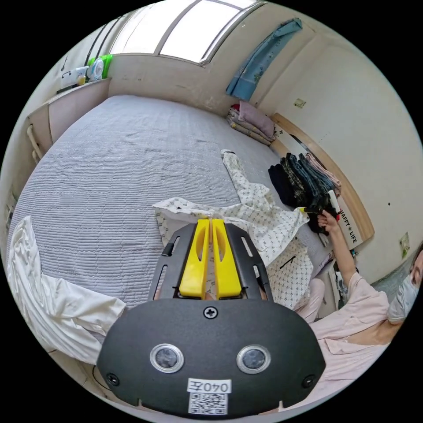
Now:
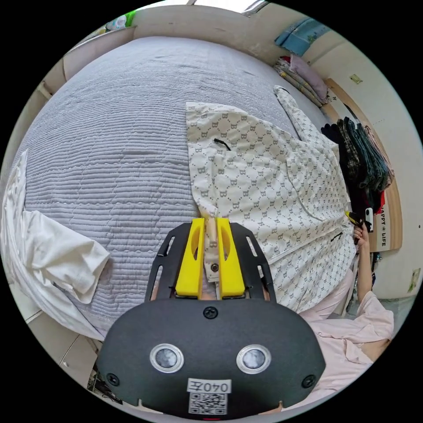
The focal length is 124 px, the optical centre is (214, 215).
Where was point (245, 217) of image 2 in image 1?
hidden
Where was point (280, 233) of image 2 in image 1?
hidden
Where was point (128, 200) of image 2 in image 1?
[131, 274]
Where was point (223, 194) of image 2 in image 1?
hidden
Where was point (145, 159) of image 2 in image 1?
[136, 248]
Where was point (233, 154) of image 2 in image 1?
hidden
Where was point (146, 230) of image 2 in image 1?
[144, 289]
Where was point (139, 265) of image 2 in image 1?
hidden
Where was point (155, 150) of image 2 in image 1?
[140, 241]
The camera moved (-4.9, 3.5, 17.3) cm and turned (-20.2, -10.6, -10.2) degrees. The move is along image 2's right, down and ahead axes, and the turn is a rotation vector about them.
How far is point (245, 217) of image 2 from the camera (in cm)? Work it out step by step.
In image 1: hidden, so can't triangulate
Depth by eye: about 22.3 cm
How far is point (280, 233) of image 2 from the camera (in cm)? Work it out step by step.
In image 1: hidden, so can't triangulate
Depth by eye: about 23.4 cm
